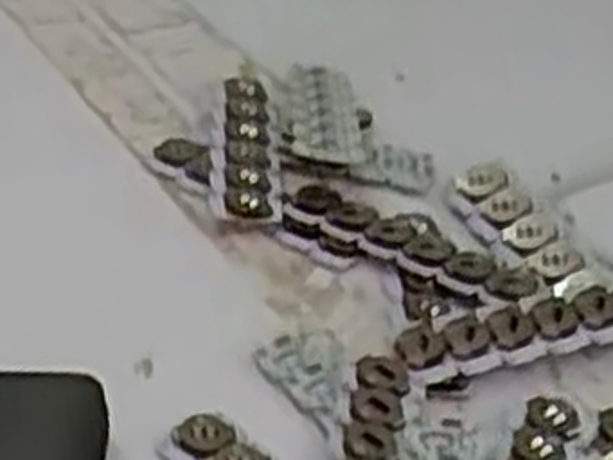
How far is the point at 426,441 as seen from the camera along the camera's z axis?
1.528 ft

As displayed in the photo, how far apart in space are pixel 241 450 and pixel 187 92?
244 mm

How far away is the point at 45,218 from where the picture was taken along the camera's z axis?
22.03 inches

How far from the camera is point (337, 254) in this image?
56.1cm

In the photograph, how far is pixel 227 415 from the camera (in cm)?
47.9

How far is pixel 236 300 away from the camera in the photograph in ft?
1.74

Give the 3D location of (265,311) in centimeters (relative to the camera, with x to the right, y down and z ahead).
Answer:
(-1.6, 3.2, 52.9)

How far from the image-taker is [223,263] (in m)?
0.55

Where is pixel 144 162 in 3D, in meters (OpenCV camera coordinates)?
(-0.071, -0.030, 0.598)

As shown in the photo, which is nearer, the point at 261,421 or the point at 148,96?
the point at 261,421

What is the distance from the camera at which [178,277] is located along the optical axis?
0.54 metres

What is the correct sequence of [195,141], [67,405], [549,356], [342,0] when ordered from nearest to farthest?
1. [67,405]
2. [549,356]
3. [195,141]
4. [342,0]

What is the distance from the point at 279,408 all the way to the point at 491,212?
0.15m

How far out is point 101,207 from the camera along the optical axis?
1.872ft

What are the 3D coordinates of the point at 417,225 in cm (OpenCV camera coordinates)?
(4.6, -0.2, 57.4)

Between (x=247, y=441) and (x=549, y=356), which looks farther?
(x=549, y=356)

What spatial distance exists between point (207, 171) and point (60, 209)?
2.58 inches

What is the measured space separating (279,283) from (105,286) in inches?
2.78

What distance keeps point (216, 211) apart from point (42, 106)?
11.1cm

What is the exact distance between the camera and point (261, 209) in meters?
0.57

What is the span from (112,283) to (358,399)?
111 millimetres

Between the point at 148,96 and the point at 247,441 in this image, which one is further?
the point at 148,96

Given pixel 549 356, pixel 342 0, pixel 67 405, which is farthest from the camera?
pixel 342 0
